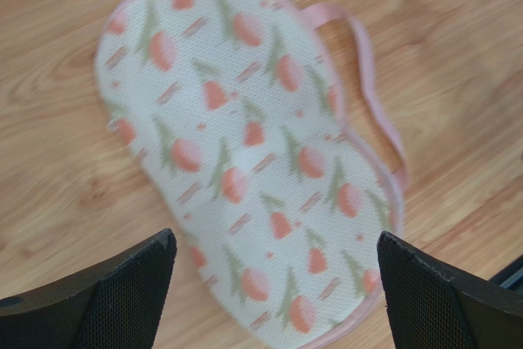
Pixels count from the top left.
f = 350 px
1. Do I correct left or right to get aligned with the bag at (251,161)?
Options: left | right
left
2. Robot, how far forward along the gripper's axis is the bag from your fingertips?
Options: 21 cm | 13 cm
13 cm
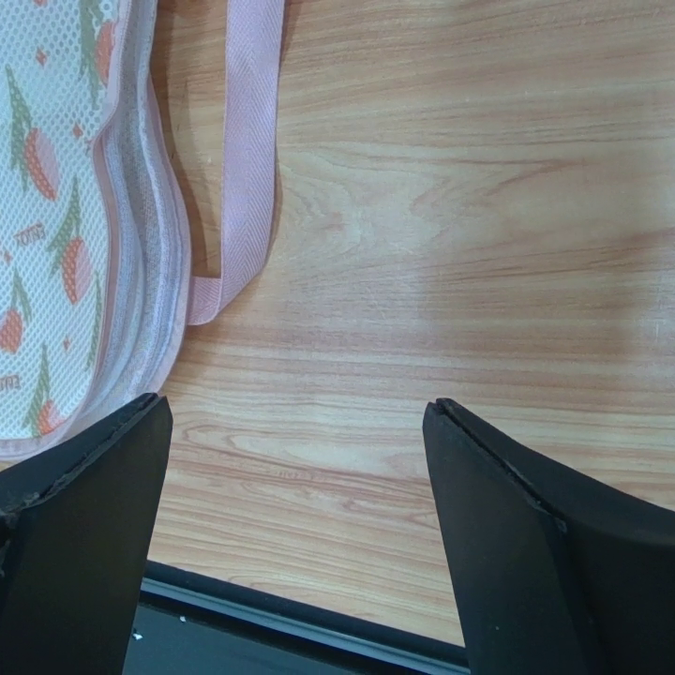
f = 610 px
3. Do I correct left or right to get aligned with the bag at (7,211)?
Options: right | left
left
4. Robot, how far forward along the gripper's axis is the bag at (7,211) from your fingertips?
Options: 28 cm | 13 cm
13 cm
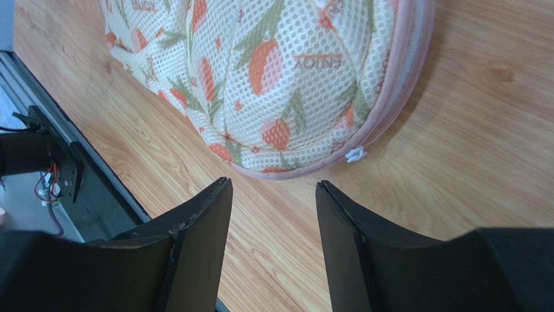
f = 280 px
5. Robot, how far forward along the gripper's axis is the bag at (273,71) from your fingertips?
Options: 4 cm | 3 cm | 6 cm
4 cm
